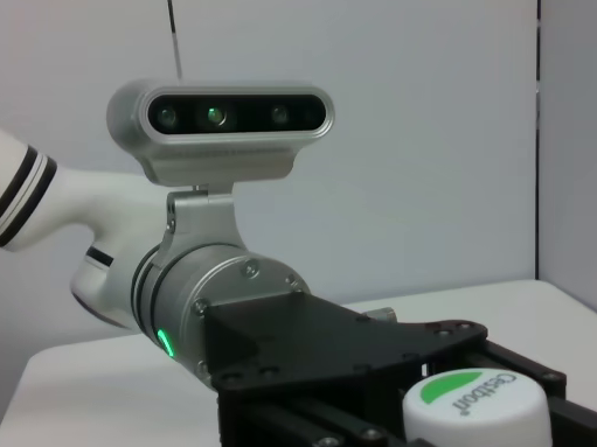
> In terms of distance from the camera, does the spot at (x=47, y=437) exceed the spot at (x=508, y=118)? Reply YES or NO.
NO
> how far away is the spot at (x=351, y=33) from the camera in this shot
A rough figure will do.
29 inches
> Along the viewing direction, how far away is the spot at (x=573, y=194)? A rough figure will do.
30 inches
